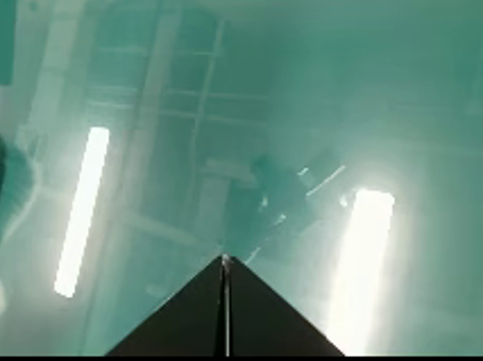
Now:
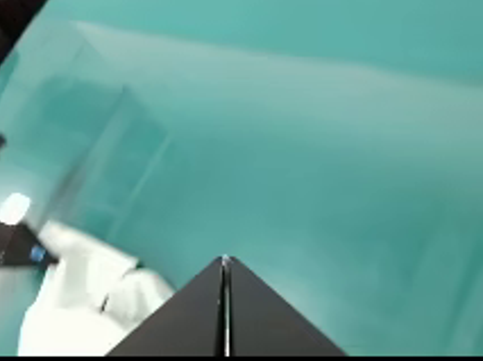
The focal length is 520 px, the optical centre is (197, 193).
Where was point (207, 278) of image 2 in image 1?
on the gripper
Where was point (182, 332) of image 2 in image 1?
on the gripper
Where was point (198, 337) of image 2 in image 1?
on the gripper
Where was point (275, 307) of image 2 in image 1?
on the gripper
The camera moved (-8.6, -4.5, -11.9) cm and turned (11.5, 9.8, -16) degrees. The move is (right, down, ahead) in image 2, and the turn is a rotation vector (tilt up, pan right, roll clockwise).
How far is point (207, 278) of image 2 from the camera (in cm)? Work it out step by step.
In image 1: it moves with the camera, so can't triangulate
Depth by eye ≈ 14.7 cm
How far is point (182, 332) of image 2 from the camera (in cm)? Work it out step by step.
In image 1: it moves with the camera, so can't triangulate
Depth by eye ≈ 11.3 cm
